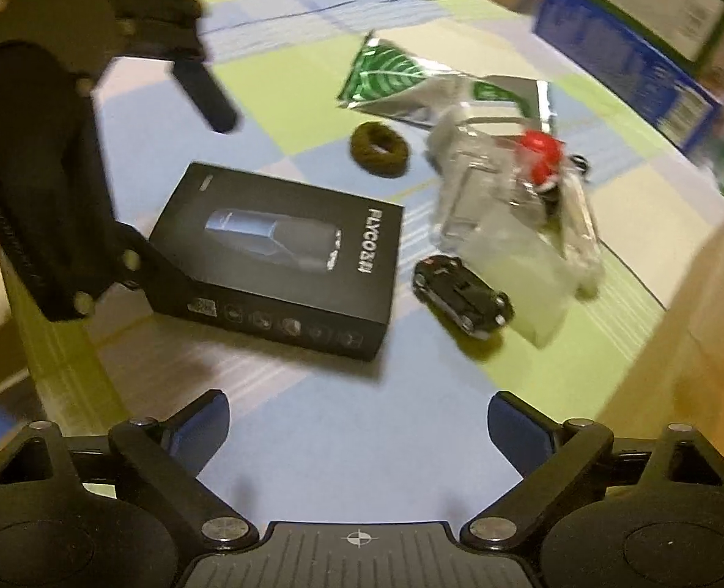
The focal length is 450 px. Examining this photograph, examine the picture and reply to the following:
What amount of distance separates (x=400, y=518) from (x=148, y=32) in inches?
9.75

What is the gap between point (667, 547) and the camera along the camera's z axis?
0.150 feet

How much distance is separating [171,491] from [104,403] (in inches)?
6.56

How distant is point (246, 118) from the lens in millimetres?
328

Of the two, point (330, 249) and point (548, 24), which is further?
point (548, 24)

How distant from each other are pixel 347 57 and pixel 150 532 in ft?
1.437

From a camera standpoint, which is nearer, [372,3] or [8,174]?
[8,174]

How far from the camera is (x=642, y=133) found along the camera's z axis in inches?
17.52

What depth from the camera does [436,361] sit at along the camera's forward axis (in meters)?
0.246

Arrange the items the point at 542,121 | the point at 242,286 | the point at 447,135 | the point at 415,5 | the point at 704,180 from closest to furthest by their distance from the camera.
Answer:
the point at 242,286
the point at 447,135
the point at 542,121
the point at 704,180
the point at 415,5

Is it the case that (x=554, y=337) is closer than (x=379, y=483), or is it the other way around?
(x=379, y=483)

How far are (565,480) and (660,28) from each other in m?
0.567

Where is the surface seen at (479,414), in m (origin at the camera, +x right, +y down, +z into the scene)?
(0.062, 0.064, 0.233)

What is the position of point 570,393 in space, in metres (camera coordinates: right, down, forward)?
(0.125, 0.060, 0.251)

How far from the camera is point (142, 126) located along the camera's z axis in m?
0.306

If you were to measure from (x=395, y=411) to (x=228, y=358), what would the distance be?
0.089 meters

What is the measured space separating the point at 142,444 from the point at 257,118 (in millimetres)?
303

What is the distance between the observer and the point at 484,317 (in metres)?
0.235

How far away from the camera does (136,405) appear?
202 millimetres

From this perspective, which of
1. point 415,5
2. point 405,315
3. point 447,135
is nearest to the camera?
point 405,315

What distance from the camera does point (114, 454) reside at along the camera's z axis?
0.079 metres

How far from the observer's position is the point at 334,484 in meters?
0.201

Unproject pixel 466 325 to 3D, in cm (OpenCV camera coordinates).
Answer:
(5.6, 1.7, 23.9)
